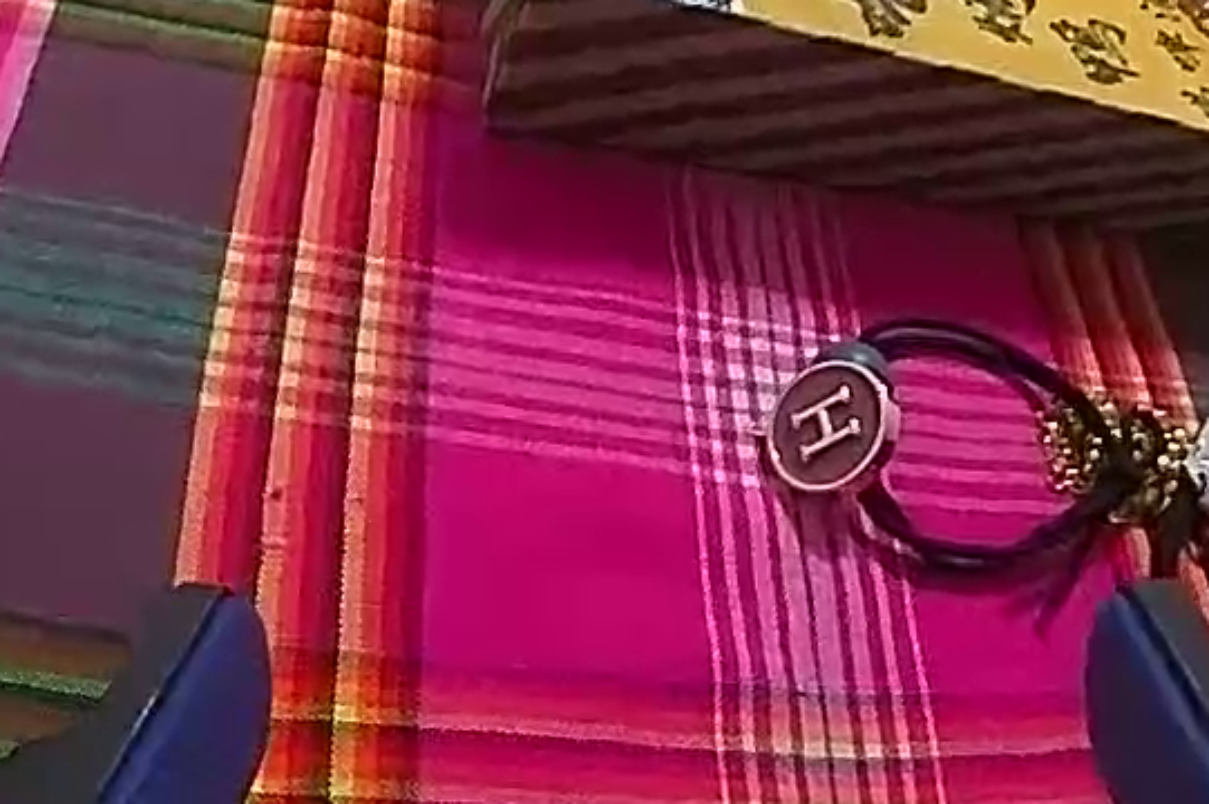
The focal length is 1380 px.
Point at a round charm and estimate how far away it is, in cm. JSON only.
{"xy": [832, 429], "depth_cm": 19.7}
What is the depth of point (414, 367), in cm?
19.0
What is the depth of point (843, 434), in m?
0.196
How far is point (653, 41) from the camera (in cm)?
21.2
